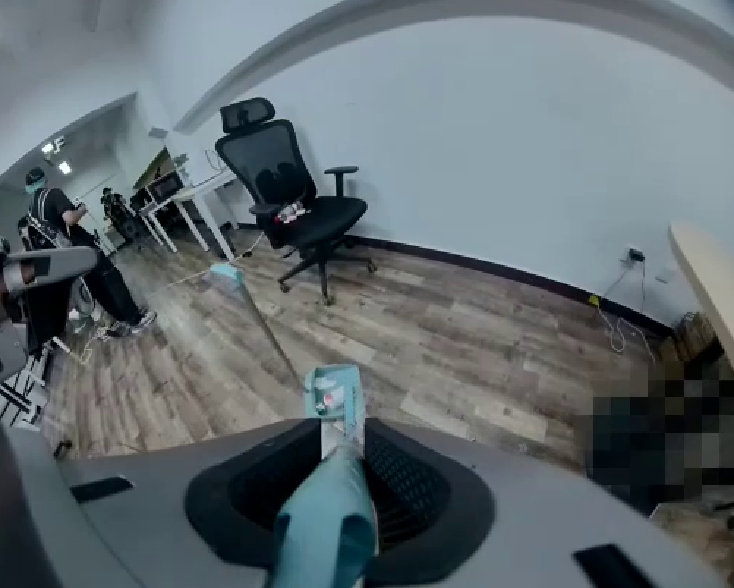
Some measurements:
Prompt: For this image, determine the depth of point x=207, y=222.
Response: 5.7 feet

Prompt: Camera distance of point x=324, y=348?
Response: 3.6 feet

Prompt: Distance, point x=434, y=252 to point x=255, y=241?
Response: 6.1 feet

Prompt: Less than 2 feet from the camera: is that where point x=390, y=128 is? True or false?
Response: False

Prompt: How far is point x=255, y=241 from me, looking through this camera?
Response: 7.3 feet

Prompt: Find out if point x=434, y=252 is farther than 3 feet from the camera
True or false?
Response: True

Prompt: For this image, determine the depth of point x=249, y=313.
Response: 4.5 feet

